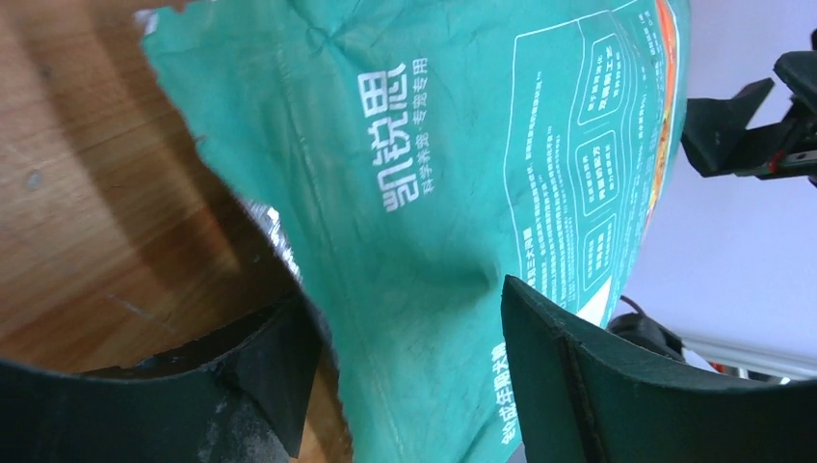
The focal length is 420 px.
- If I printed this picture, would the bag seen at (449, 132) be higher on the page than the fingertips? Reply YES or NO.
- YES
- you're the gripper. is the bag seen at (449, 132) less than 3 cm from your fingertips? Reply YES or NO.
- NO
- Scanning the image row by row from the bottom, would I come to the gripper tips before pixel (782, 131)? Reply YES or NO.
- YES
